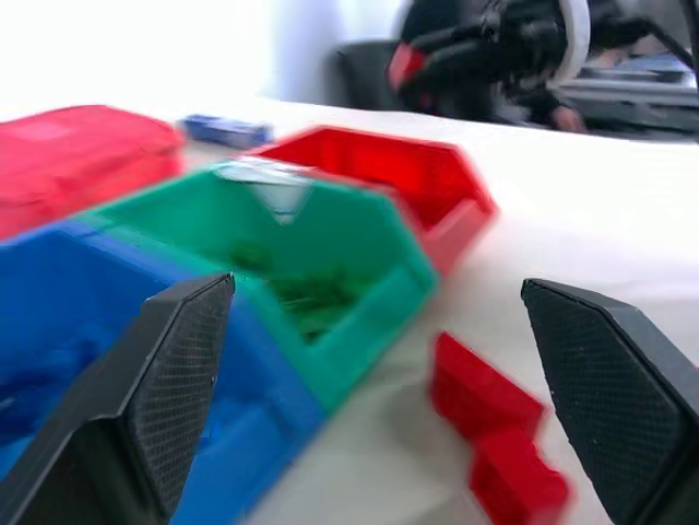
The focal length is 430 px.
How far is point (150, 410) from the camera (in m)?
0.061
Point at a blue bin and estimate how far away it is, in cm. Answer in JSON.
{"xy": [51, 263], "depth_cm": 21.6}
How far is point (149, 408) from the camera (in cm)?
6.0
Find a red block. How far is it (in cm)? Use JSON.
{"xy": [472, 394], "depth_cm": 19.6}
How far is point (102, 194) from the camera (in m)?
0.371
